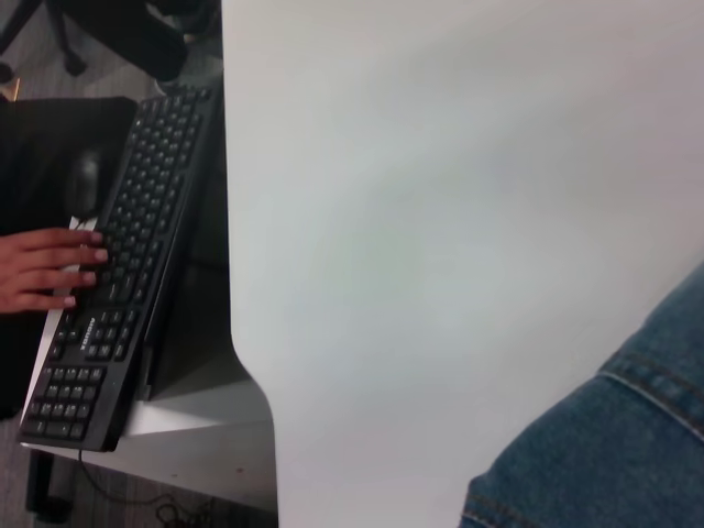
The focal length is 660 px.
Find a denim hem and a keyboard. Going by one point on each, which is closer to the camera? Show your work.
Denim hem: pixel (651, 380), depth ≈ 24.7 cm
Keyboard: pixel (89, 376), depth ≈ 67.7 cm
Compare the depths: 24.7 < 67.7
Closer to the camera: denim hem
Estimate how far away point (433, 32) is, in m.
0.405
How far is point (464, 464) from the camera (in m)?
0.281
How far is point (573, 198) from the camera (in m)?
0.313
